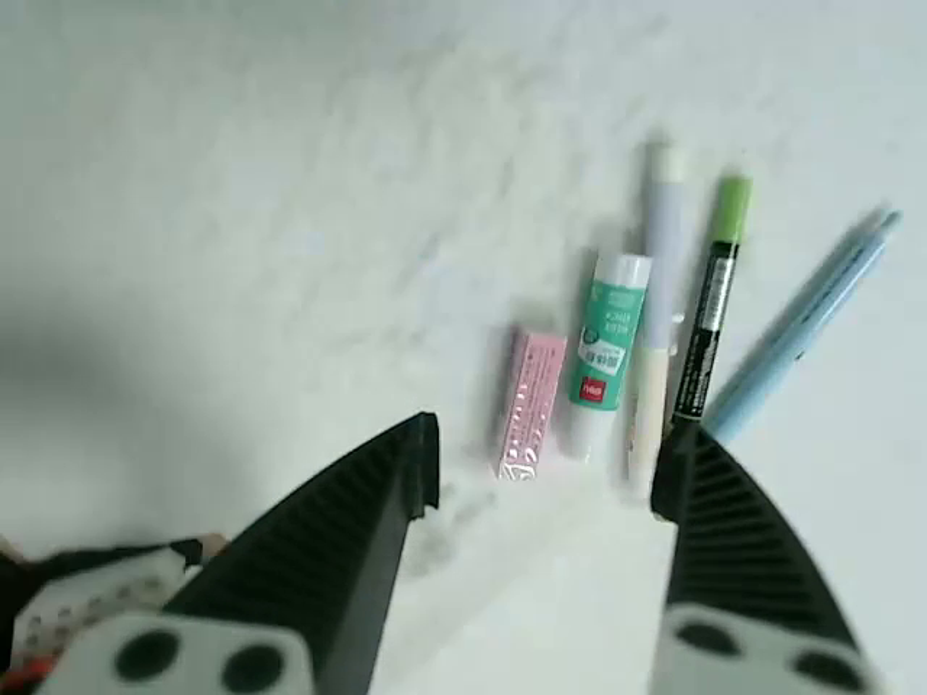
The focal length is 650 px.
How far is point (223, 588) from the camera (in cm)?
8.8
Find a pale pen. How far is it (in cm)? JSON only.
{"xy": [659, 275], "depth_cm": 25.8}
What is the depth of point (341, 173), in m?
0.237
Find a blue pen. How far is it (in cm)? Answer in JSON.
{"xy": [804, 326], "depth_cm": 27.0}
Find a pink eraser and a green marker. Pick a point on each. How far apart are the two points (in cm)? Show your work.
Pink eraser: pixel (529, 403), depth ≈ 25.5 cm
Green marker: pixel (713, 297), depth ≈ 26.0 cm
Difference in the image plane ≈ 8.4 cm
Depth difference = 26.0 - 25.5 = 0.5 cm
Distance = sqrt(difference in the image plane^2 + depth difference^2) = sqrt(8.4^2 + 0.5^2) = 8.4 cm
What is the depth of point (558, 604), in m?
0.278
